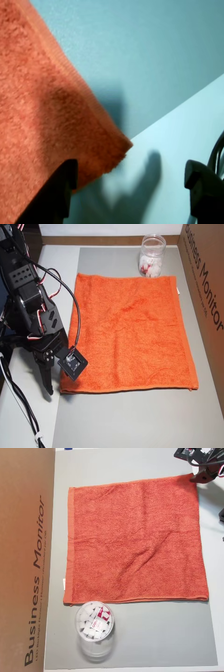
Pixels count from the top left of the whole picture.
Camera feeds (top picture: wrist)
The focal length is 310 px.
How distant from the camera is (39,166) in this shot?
0.15 m

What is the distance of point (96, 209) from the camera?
0.578 feet

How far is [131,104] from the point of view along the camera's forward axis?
164mm

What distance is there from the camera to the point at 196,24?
159mm

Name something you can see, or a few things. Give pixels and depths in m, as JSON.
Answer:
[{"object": "white tabletop", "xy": [164, 153], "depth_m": 0.176}]

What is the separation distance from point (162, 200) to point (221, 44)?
3.85 inches

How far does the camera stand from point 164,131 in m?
0.17

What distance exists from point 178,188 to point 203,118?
1.81 inches

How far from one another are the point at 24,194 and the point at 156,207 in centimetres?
8.0

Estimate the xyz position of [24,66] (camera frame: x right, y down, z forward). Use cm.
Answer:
(-4.1, -2.1, 14.1)

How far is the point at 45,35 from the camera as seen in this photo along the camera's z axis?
0.14 m

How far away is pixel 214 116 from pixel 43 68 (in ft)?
0.33

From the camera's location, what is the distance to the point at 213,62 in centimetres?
16.6

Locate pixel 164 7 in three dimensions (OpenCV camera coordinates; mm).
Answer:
(27, -54, 153)

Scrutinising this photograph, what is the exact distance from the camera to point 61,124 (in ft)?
0.50
